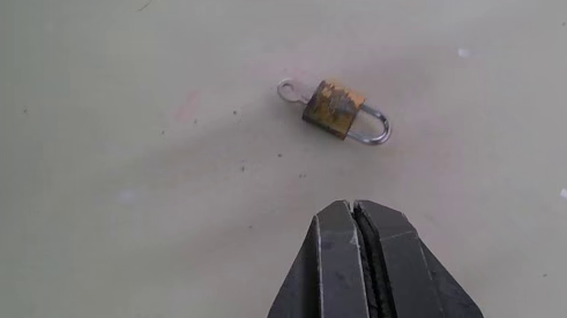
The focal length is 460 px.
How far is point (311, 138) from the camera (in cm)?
21.7
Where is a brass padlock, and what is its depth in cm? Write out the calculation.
Location: (333, 107)
Edges: (281, 81), (388, 135)
Apparent span = sqrt((388 - 281)**2 + (135 - 81)**2) = 120 px
Actual span ~ 5.9 cm
Depth = focal length * actual span / apparent span = 460 * 5.9 / 120 = 22.6 cm
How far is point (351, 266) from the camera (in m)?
0.069
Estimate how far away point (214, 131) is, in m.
0.210
